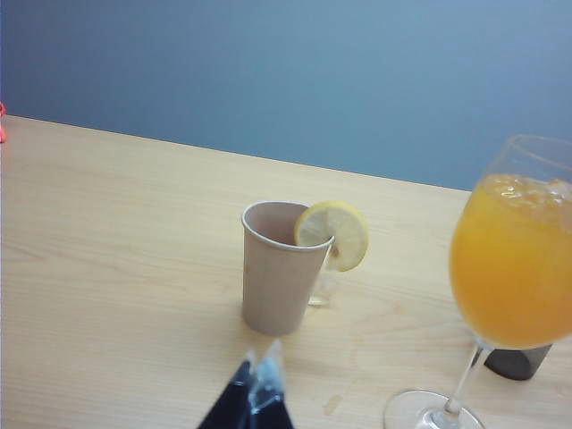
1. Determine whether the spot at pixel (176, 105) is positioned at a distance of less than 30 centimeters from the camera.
Nope.
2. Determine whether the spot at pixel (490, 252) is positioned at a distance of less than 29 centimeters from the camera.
Yep.
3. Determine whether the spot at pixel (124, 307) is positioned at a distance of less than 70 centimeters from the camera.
Yep.
